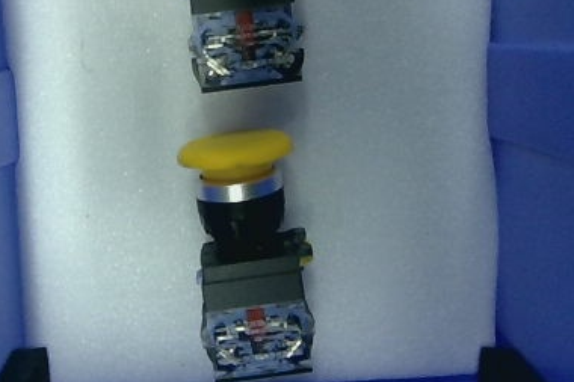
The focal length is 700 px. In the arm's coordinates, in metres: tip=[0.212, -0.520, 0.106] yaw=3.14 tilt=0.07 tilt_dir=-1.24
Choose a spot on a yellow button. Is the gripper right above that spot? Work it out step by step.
Yellow button: pixel (230, 156)
Going straight down, the gripper lands at: (260, 276)
Error right in the image: about -0.009 m
Error up in the image: about 0.040 m
Image right, in the arm's axes = (cos(yaw), sin(yaw)) = (cos(3.14), sin(3.14)) = (-1.000, 0.002)
Image up, in the arm's axes = (-sin(yaw), cos(yaw)) = (-0.002, -1.000)
Move = error right * image right + error up * image up = -0.009 * (-1.000, 0.002) + 0.040 * (-0.002, -1.000) = (0.009, -0.040) m
New position = tip + move = (0.212, -0.520) + (0.009, -0.040) = (0.221, -0.560) m
Length of the move = sqrt(0.009^2 + (-0.040)^2) = 0.041 m
Lined up (within 0.02 m)? 0.041 >= 0.02, so no
